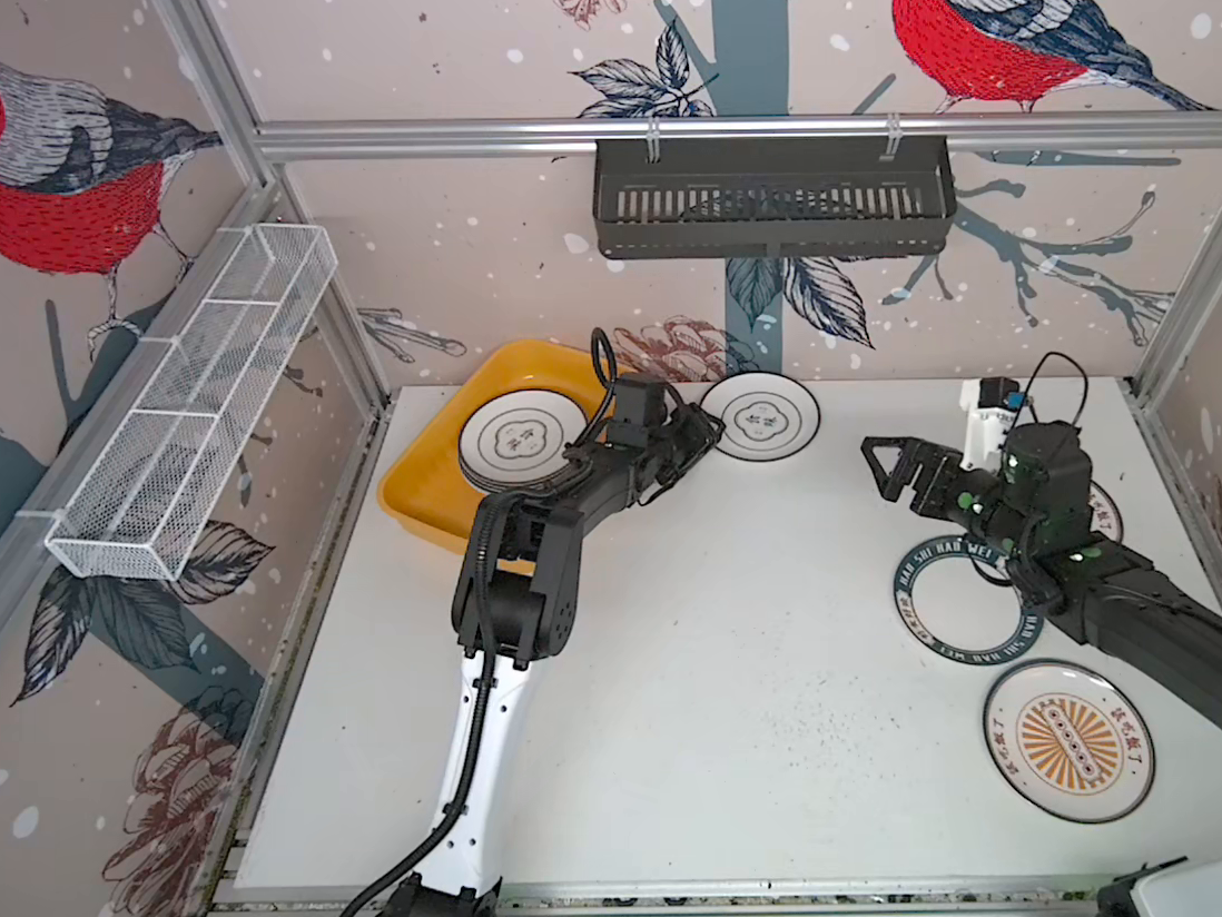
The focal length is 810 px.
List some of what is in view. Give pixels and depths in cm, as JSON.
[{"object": "black hanging wire basket", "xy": [703, 199], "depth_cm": 107.1}]
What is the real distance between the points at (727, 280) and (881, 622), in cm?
51.0
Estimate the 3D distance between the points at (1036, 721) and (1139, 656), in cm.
35.0
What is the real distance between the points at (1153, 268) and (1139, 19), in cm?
34.6
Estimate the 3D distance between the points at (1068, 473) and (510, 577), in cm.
46.9
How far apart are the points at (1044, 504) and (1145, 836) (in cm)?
42.5
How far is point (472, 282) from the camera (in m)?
1.123
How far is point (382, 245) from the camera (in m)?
1.082
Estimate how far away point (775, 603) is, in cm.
99.4
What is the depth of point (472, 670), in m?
0.676
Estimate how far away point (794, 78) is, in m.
0.931
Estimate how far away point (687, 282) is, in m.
1.135
